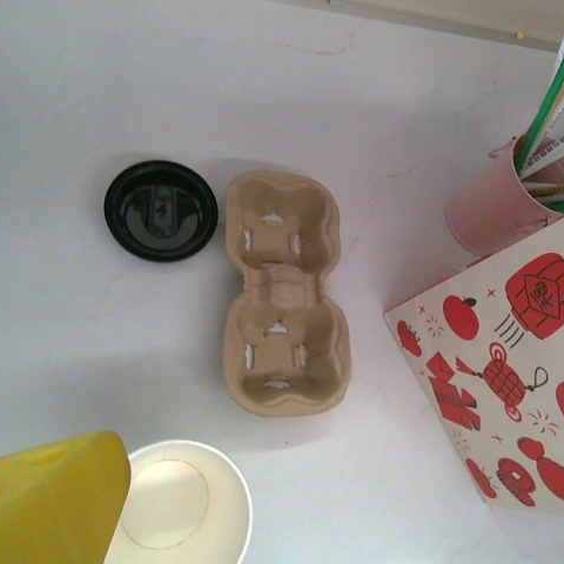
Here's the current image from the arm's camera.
5 centimeters of clearance, enough for the black lid? Write 1 for yes and 0 for no. -> 0
If you measured from the camera, would the pink cup or the cardboard cup carrier @ (287, 361) be closer? -> Going with the cardboard cup carrier.
